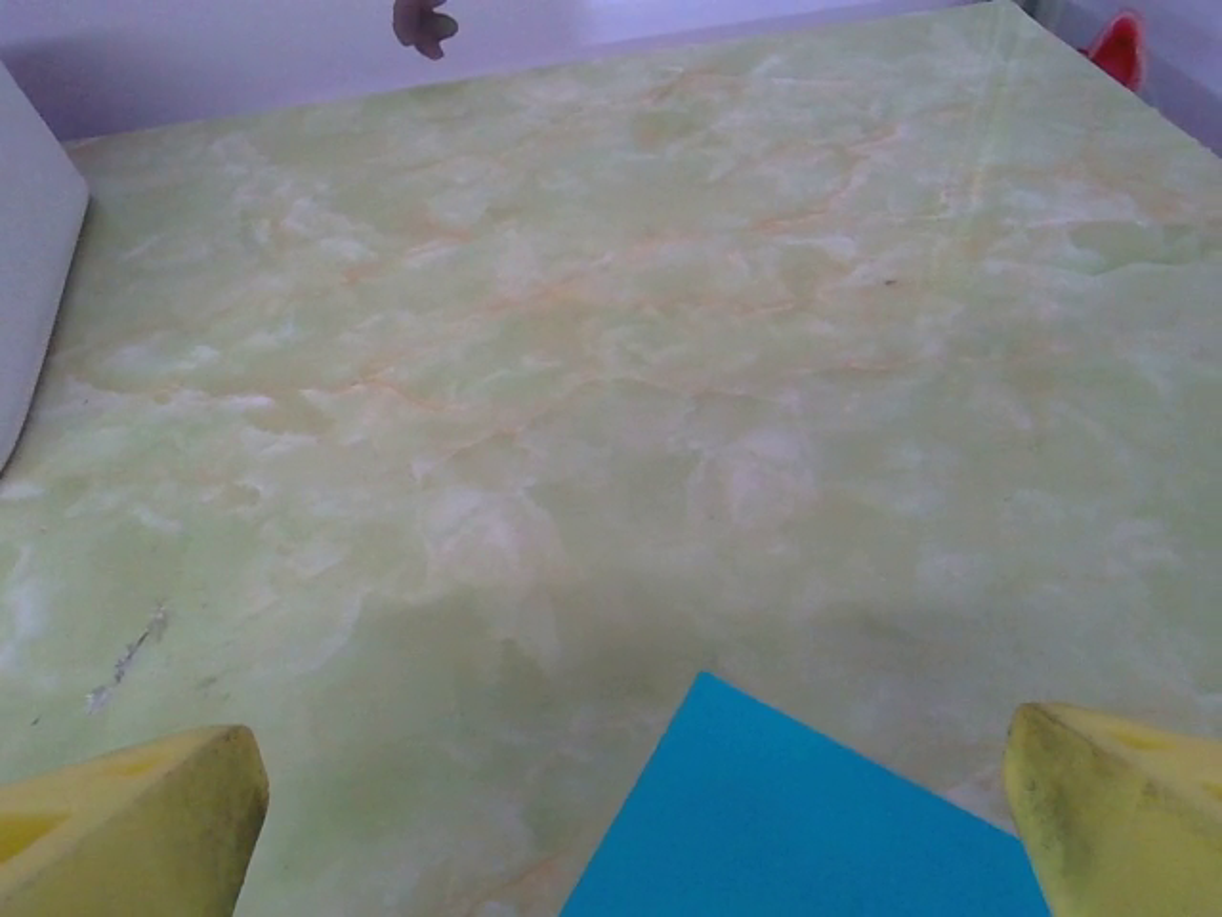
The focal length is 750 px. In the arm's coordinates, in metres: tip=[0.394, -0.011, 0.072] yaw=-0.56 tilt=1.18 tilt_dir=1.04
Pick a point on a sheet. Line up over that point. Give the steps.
Sheet: at (802, 824)
Where the gripper would land: (656, 874)
Offset right in the image: about 0.029 m
Offset up in the image: about 0.007 m
Image right, in the arm's axes = (cos(yaw), sin(yaw)) = (cos(-0.56), sin(-0.56)) = (0.847, -0.531)
Image up, in the arm's axes = (-sin(yaw), cos(yaw)) = (0.531, 0.847)
Move = offset right * image right + offset up * image up = 0.029 * (0.847, -0.531) + 0.007 * (0.531, 0.847) = (0.028, -0.009) m
Goal = tip + move = (0.394, -0.011) + (0.028, -0.009) = (0.422, -0.020) m
Length of the move = sqrt(0.028^2 + (-0.009)^2) = 0.029 m
Lined up before moving (within 0.02 m)? 0.029 >= 0.02, so no
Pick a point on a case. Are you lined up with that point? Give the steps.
Case: at (29, 287)
Where the gripper would land: (656, 874)
Offset right in the image: about -0.204 m
Offset up in the image: about 0.179 m
Image right, in the arm's axes = (cos(yaw), sin(yaw)) = (cos(-0.56), sin(-0.56)) = (0.847, -0.531)
Image up, in the arm's axes = (-sin(yaw), cos(yaw)) = (0.531, 0.847)
Move = offset right * image right + offset up * image up = -0.204 * (0.847, -0.531) + 0.179 * (0.531, 0.847) = (-0.078, 0.260) m
Goal = tip + move = (0.394, -0.011) + (-0.078, 0.260) = (0.316, 0.249) m
Length of the move = sqrt((-0.078)^2 + 0.260^2) = 0.271 m
Lined up (within 0.02 m)? 0.271 >= 0.02, so no
